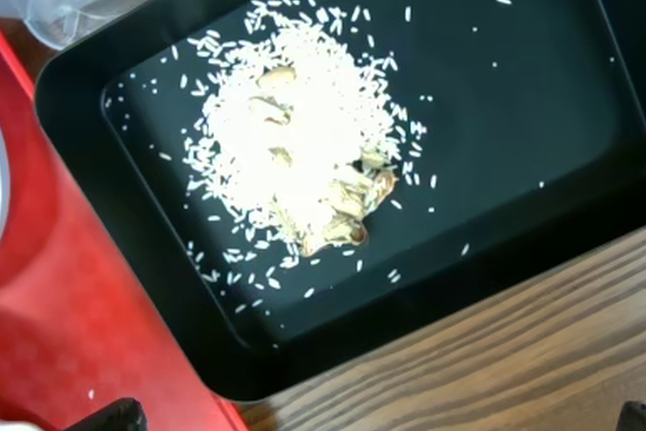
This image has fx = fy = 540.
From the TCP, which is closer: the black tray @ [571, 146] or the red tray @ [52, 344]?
black tray
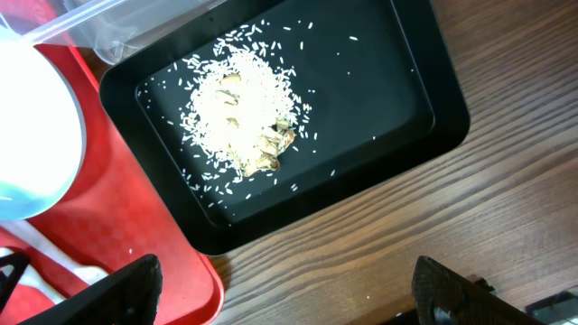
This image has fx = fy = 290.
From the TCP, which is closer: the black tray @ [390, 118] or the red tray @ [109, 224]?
black tray
